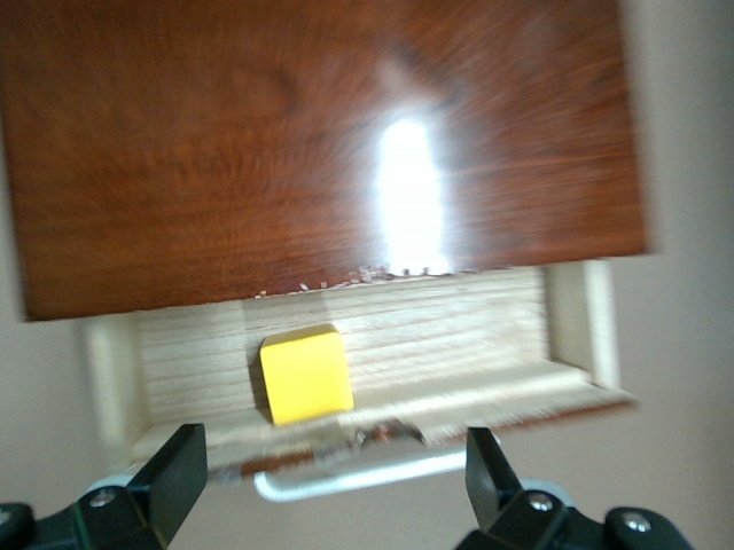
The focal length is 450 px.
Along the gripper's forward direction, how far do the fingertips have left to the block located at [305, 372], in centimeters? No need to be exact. approximately 13 centimeters
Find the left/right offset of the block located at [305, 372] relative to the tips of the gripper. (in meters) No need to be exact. 0.03 meters left
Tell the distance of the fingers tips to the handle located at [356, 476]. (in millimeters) approximately 148 millimeters
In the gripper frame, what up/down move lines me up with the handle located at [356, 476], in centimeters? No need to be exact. 9 centimeters down
